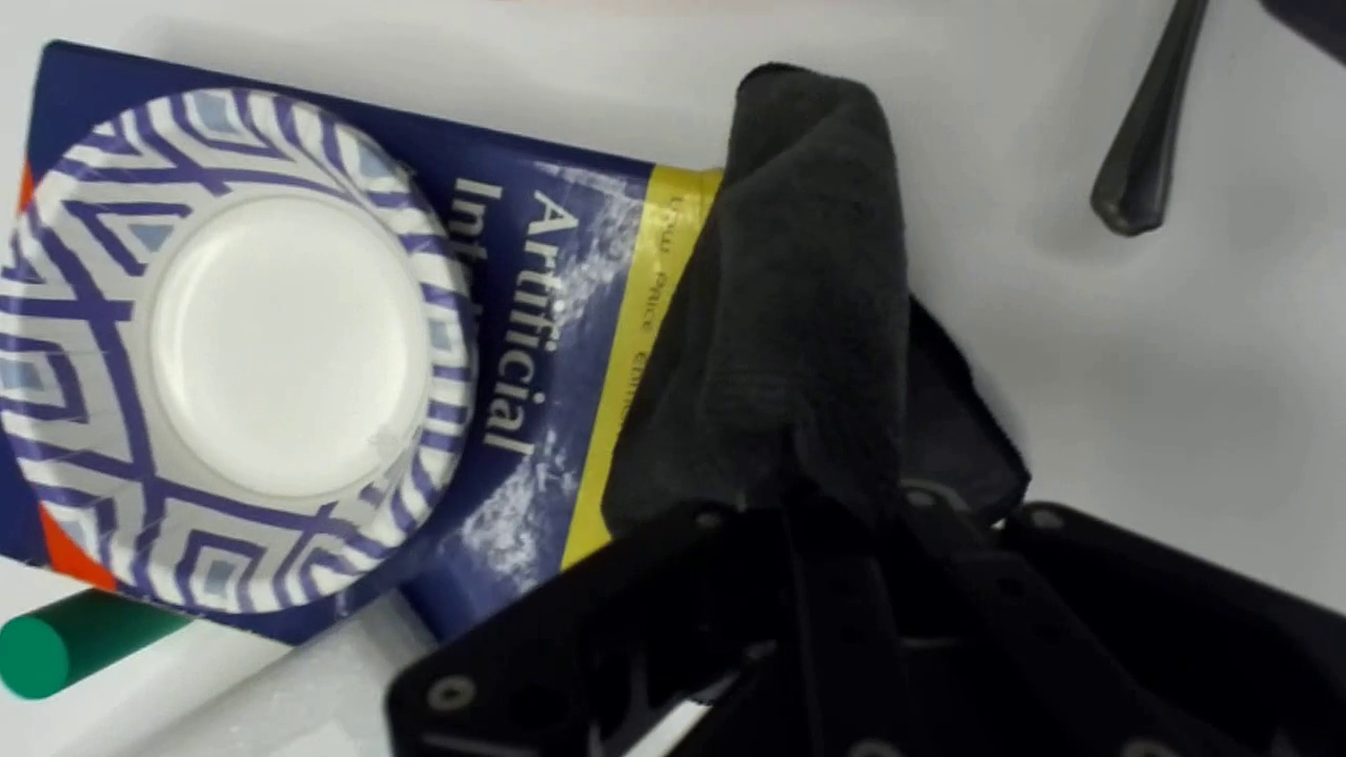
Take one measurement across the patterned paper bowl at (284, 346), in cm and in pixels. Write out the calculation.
Actual span ≈ 14.8 cm
Edge pixels: (237, 89), (237, 612)
Apparent span = 612 - 89 = 523 px
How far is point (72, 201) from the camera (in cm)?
22.7
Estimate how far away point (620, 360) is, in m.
0.238
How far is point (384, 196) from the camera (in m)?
0.209
